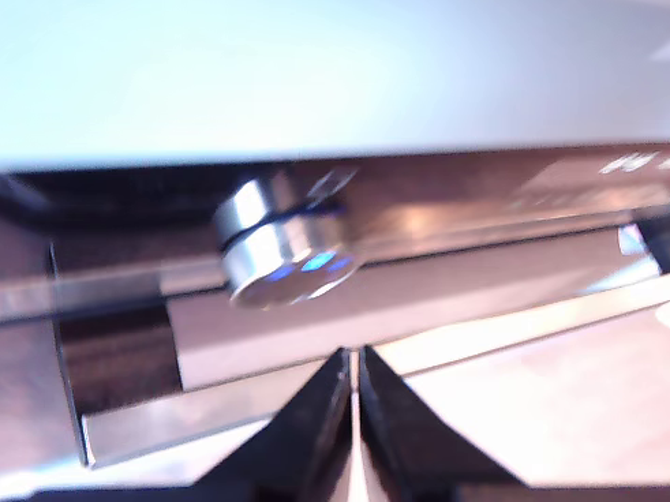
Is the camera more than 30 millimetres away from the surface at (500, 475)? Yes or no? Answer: Yes
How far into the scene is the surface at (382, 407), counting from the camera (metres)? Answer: 0.102 metres
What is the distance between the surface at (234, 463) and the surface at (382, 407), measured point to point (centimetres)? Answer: 2.7 centimetres
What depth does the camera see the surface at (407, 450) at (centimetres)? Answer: 8.8 centimetres
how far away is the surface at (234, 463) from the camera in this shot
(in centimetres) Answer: 8.8 centimetres
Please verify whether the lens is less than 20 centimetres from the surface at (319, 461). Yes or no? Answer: Yes
